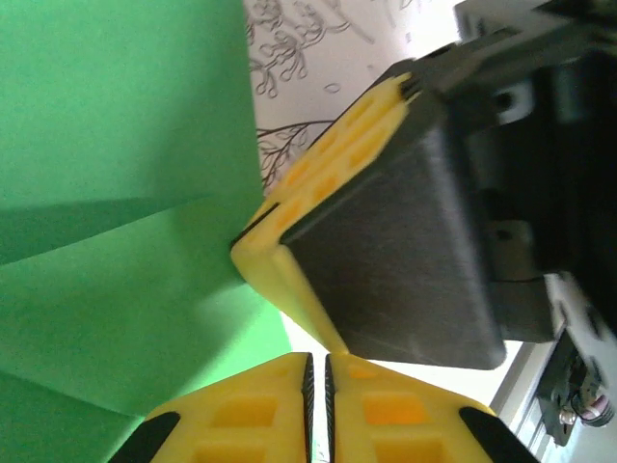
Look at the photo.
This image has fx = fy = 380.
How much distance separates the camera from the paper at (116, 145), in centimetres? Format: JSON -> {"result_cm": 8.8}
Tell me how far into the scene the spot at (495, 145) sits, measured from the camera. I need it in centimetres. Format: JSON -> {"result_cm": 6.8}
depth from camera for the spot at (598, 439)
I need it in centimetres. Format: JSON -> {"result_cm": 38.4}
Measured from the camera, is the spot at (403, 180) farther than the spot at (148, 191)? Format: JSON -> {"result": false}
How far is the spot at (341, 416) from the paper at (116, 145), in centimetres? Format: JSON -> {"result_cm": 7.6}
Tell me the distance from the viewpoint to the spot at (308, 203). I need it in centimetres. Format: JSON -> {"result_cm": 7.7}
